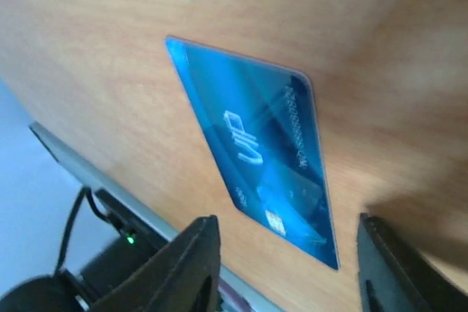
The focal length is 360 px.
On the wrist camera, does the arm need to shift up or down to be pointed dead at the blue card? Reply in plain English. Shift up, then it points at the blue card.
The blue card — how far ahead of the fingertips along the approach axis? [cm] Reply in plain English. Approximately 2.3cm.
How far should you strafe to line up with the blue card? [cm] Reply in plain English. 0.8cm to the left, more or less.
